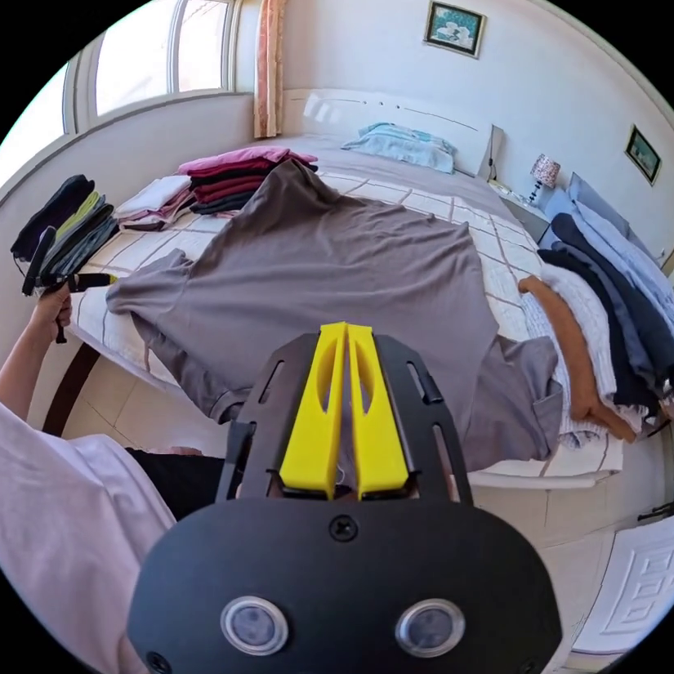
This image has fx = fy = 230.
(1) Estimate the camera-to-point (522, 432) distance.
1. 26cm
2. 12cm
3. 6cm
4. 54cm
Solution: 1. 26cm
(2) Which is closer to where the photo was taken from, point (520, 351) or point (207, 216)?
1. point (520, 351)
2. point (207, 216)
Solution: 1. point (520, 351)
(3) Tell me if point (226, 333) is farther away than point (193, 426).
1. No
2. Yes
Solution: 1. No
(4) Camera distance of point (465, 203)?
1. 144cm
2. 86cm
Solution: 2. 86cm
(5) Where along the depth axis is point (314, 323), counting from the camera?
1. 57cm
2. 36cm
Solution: 2. 36cm
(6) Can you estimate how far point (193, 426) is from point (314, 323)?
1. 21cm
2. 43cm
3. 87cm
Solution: 3. 87cm
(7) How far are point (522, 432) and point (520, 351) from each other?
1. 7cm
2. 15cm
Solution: 2. 15cm
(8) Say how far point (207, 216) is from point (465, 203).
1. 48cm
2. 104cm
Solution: 2. 104cm
